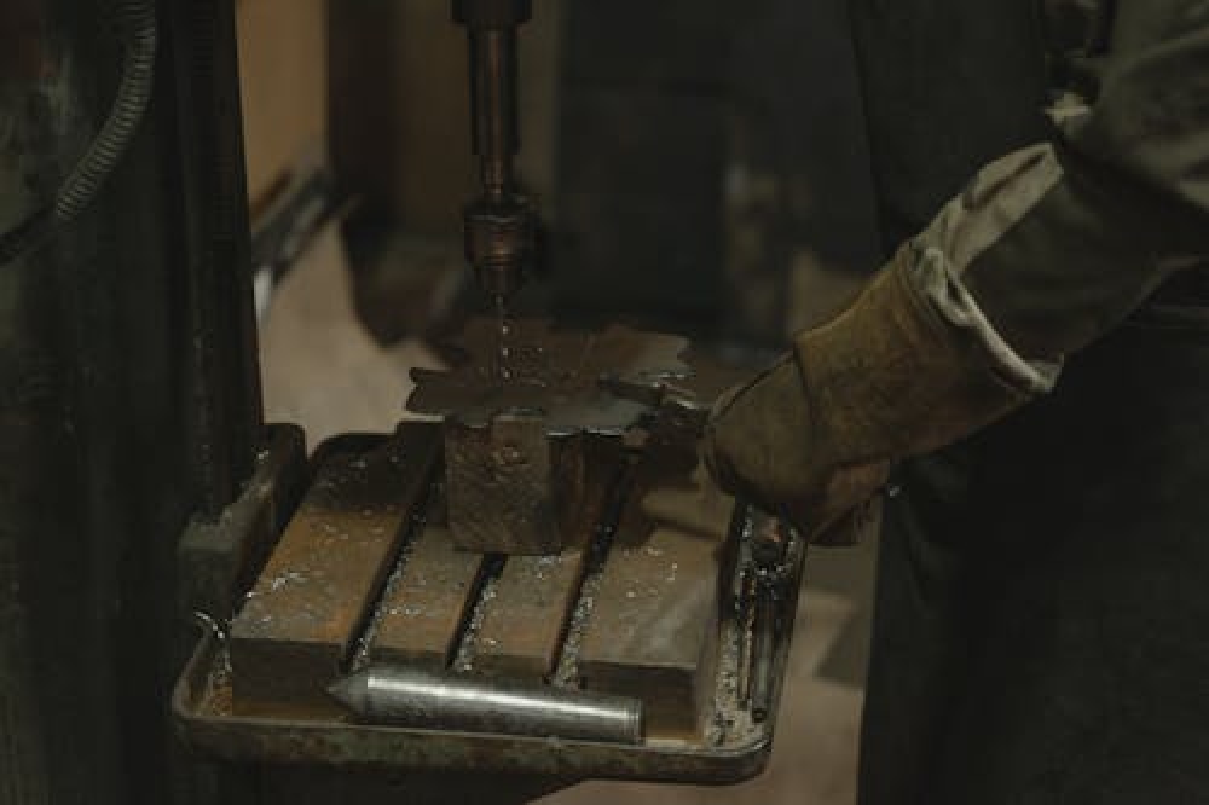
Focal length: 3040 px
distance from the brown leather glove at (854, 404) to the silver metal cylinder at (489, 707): 0.34 metres
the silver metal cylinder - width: 0.04 metres
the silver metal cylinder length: 0.23 metres
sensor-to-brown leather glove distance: 2.20 metres
